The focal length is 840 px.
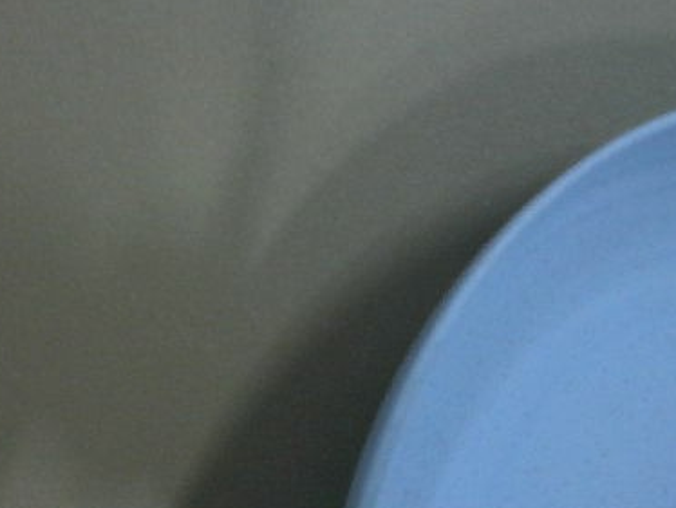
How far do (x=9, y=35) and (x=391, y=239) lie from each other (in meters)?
0.083

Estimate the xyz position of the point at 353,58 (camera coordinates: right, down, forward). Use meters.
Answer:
(0.003, -0.039, 0.167)

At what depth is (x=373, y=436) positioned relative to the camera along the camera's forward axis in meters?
0.167

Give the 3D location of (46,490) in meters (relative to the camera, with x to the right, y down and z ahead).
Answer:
(-0.053, 0.043, 0.150)

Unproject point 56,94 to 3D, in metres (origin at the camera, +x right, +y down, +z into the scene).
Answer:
(-0.050, -0.028, 0.145)

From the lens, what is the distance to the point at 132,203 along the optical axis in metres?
0.152

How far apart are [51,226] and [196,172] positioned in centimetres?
2.8

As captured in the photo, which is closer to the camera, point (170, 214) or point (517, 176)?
point (170, 214)

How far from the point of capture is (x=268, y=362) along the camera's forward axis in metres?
0.166

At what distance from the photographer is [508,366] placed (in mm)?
179

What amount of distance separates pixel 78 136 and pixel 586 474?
0.421 feet

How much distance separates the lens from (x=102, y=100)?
148 millimetres

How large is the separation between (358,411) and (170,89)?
0.247 feet

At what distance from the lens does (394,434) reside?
0.162m

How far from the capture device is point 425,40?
173 millimetres

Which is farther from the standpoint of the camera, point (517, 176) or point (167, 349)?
point (517, 176)

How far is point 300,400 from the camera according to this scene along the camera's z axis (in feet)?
0.555

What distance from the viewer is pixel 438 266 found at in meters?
0.180

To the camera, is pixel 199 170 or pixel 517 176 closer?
pixel 199 170

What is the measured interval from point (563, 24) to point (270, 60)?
0.067 meters
